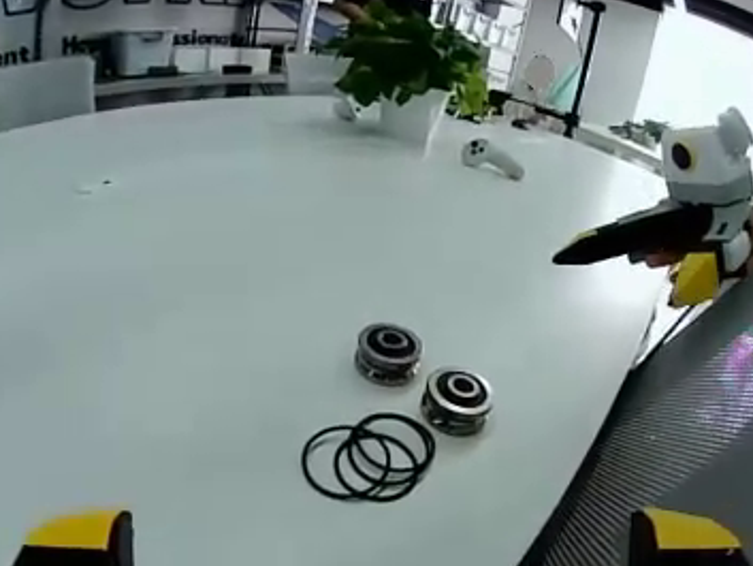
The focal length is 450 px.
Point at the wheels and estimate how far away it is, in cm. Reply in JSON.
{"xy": [387, 351], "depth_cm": 27.9}
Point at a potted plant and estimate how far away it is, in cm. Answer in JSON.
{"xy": [399, 60], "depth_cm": 80.4}
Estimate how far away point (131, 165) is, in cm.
54.1
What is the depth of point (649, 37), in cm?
416.9
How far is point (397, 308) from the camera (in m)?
0.357
